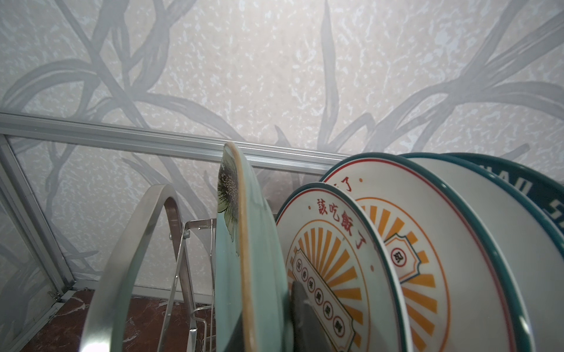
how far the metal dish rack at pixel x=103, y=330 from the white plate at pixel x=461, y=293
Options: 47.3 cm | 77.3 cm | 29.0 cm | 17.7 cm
17.7 cm
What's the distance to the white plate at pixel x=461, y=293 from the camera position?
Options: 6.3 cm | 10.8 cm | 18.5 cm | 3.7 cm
10.8 cm
